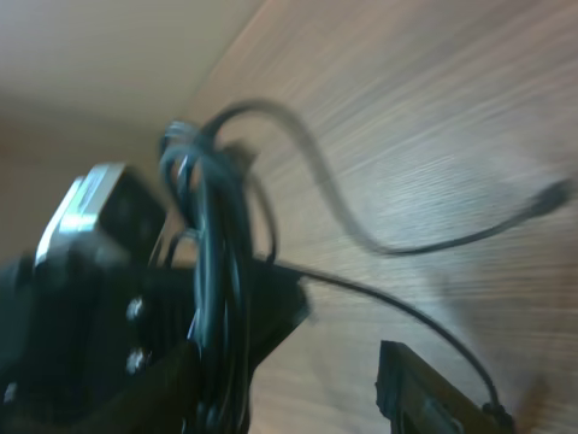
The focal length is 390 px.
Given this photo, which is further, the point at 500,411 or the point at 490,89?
the point at 490,89

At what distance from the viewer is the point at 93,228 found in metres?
0.182

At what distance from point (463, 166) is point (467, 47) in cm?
7.5

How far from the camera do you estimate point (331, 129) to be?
347 millimetres

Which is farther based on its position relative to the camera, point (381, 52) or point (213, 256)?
point (381, 52)

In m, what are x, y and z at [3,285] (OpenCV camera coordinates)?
(-0.098, 0.023, 0.135)

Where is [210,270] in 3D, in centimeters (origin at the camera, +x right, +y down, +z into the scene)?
(-2.5, 1.7, 12.3)

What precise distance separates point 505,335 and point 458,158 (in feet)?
0.337

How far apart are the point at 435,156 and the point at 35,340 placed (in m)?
0.227

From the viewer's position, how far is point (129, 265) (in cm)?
15.7

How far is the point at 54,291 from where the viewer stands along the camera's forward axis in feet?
0.446

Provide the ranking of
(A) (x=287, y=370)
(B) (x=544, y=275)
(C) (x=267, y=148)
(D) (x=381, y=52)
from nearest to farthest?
1. (B) (x=544, y=275)
2. (D) (x=381, y=52)
3. (A) (x=287, y=370)
4. (C) (x=267, y=148)

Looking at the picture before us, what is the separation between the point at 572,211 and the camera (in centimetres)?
17.7

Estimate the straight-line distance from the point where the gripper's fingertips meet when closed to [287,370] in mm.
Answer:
283

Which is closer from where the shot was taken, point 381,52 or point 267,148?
point 381,52

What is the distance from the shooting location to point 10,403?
11.6 centimetres

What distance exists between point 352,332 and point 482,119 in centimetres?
17.0

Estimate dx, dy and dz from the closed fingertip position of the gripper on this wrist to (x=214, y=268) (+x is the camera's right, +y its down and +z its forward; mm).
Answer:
(-25, -19, 28)

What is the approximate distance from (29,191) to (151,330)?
75.6 centimetres

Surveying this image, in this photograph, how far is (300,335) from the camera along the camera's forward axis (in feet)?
1.137

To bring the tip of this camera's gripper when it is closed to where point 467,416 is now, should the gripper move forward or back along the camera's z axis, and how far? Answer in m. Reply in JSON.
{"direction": "back", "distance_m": 0.035}

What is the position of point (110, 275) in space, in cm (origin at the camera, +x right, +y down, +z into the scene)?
(-6.9, 2.3, 15.2)

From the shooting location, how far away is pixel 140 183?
212 mm

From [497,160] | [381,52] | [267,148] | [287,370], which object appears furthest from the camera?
[267,148]

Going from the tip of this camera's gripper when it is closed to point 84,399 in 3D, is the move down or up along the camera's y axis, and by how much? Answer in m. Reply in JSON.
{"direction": "down", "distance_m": 0.025}

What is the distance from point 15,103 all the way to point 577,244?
910mm

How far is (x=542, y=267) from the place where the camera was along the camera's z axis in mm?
185
